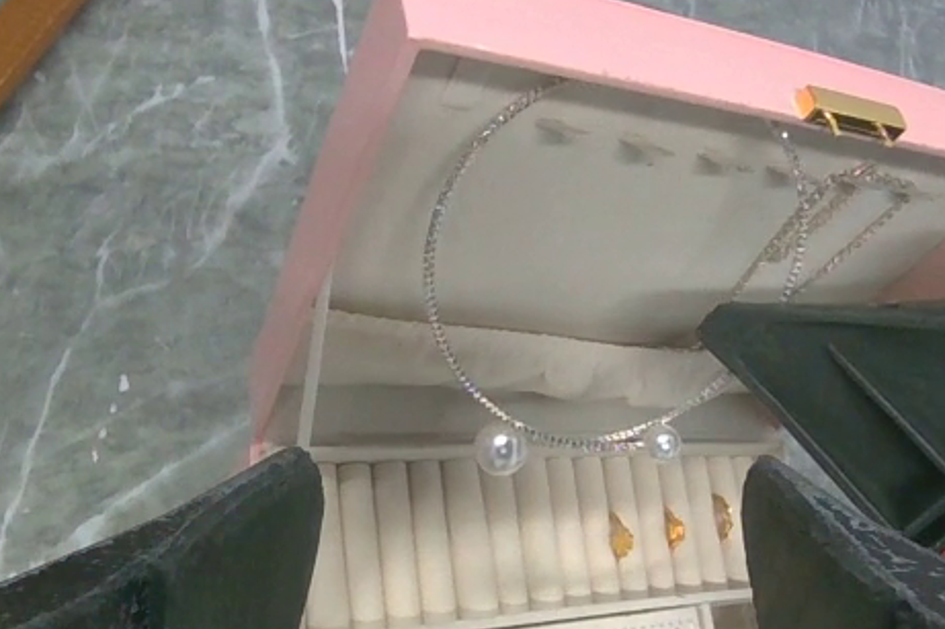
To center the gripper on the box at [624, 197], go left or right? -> Right.
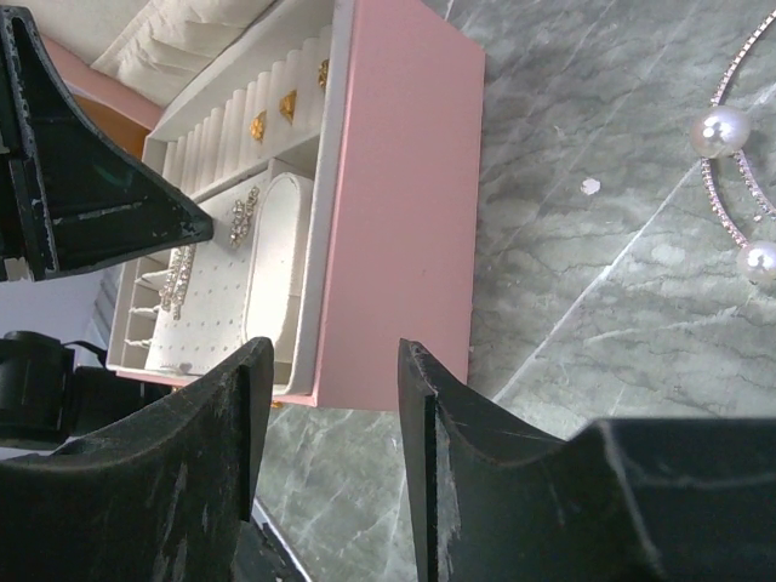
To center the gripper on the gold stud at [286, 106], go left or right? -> Left.
